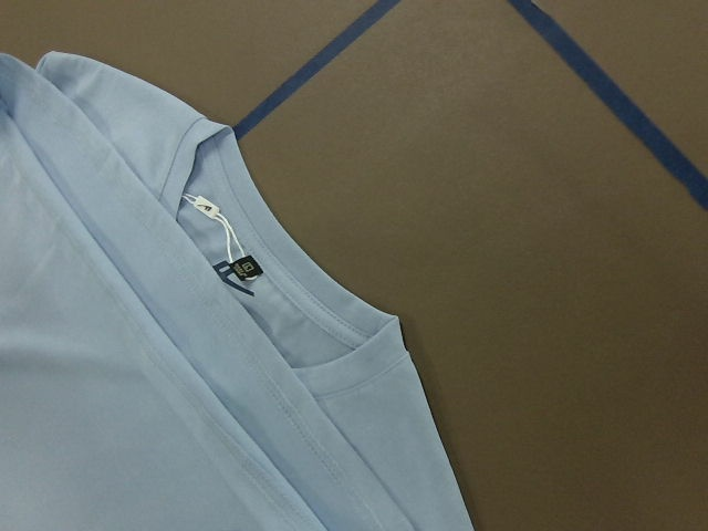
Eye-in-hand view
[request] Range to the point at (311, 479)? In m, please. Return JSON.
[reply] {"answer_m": 0.270}
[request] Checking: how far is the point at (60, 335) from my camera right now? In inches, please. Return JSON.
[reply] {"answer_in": 13.6}
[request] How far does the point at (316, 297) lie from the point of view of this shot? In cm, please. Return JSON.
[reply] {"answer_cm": 28.7}
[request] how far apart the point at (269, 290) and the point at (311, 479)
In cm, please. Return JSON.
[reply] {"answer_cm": 10.6}
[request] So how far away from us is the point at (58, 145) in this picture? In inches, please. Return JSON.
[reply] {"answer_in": 14.7}
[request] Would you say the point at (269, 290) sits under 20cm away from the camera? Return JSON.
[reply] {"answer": false}
